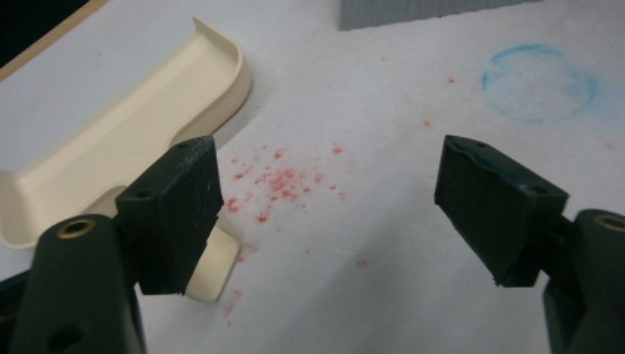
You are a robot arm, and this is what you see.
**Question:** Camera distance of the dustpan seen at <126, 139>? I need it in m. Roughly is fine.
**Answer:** Approx. 0.22 m.

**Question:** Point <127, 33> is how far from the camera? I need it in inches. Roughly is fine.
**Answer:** Approx. 11 in.

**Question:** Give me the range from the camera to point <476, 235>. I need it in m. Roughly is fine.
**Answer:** Approx. 0.09 m.

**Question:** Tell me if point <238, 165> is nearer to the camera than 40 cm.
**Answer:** Yes.

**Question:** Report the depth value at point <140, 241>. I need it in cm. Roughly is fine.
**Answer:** Approx. 7 cm.

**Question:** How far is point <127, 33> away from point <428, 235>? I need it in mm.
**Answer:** Approx. 311 mm.

